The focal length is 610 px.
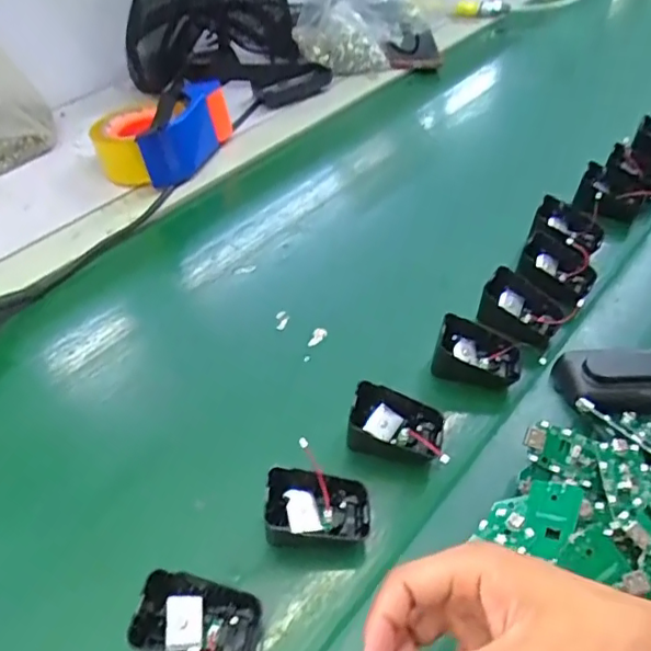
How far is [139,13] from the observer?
28.67 inches

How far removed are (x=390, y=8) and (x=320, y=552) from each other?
0.746 metres

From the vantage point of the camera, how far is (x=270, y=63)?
0.921m

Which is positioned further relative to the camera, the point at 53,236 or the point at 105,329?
the point at 53,236

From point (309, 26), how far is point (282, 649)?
804mm

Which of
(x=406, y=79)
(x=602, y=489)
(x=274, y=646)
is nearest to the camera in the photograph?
(x=274, y=646)

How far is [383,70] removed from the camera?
88.1 cm

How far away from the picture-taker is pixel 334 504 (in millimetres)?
409

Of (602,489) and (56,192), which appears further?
(56,192)

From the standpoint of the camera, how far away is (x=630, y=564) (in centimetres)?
36.6

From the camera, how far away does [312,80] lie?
2.670 feet

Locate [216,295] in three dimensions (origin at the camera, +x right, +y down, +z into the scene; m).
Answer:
(-0.110, -0.031, 0.621)

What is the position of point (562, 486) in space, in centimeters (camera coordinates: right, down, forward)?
(15.5, 10.5, 40.1)

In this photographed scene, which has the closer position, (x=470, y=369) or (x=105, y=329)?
(x=470, y=369)

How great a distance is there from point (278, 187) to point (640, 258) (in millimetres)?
739

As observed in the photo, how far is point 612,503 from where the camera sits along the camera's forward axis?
39.0 centimetres

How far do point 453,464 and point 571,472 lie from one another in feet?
0.257

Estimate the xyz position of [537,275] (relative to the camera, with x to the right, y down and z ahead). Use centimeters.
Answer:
(18.7, -4.4, 54.1)

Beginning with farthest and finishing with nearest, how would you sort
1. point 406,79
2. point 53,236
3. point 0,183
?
point 406,79, point 0,183, point 53,236

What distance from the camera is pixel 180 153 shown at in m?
0.671

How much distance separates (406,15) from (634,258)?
472mm

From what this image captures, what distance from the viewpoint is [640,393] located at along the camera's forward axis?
463 mm

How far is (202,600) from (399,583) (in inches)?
5.60
